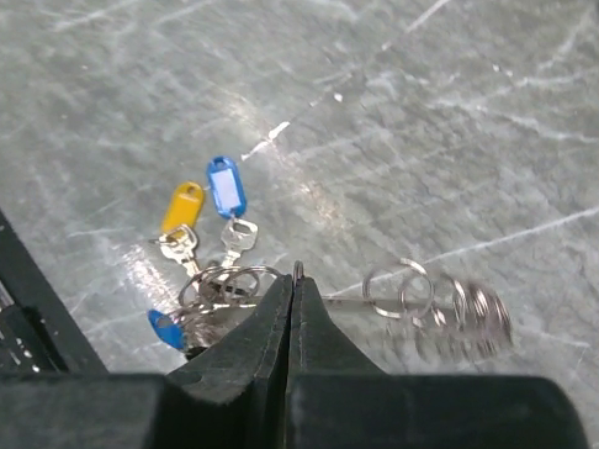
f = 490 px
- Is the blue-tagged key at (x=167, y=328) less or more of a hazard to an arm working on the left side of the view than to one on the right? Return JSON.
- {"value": "more"}
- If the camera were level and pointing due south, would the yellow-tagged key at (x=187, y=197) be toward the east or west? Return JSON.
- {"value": "east"}
